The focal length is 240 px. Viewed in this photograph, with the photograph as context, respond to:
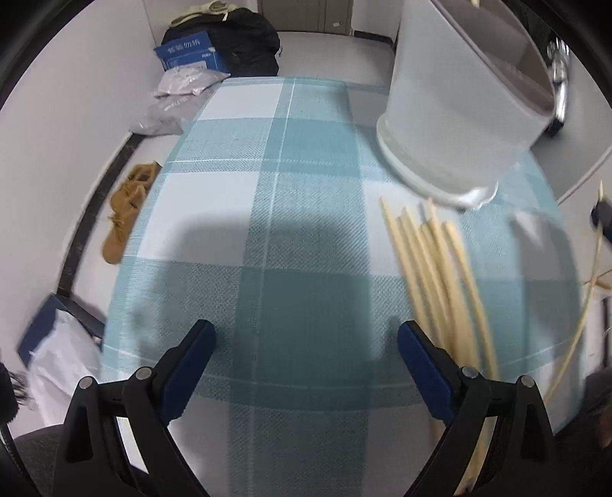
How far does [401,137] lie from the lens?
0.135 m

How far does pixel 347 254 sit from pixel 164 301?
11.1 cm

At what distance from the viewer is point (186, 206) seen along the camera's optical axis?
5.62 inches

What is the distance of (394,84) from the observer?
12.0 centimetres

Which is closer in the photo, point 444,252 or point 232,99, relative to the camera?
point 444,252

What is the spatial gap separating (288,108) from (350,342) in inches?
8.05

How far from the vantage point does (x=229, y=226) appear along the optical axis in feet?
0.454

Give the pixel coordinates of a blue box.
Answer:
(187,52)

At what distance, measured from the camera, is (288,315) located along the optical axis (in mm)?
120

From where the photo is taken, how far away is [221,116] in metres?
0.182

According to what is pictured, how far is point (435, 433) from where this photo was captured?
0.093m

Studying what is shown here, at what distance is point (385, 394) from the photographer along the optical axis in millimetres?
105

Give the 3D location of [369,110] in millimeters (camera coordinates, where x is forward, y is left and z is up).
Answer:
(195, -64, 151)

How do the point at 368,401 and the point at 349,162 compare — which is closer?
the point at 368,401

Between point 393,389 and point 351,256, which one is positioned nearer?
point 393,389

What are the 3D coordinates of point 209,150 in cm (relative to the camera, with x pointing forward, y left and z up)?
(16.3, 7.7, 8.9)

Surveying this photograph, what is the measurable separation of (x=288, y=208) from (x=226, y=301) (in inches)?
2.65

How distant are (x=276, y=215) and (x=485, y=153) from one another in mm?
135
